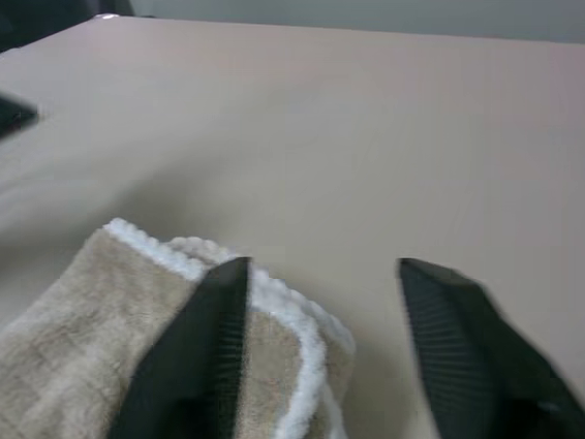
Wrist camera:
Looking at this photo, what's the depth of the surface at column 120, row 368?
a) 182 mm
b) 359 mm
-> a) 182 mm
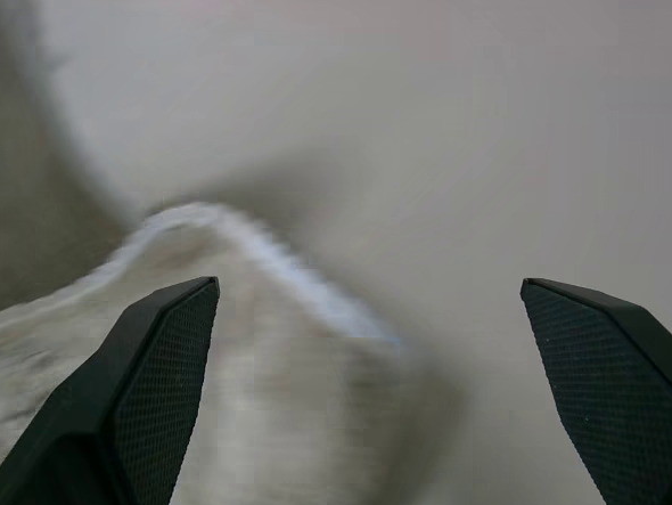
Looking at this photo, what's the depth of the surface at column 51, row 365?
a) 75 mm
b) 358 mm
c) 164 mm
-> c) 164 mm
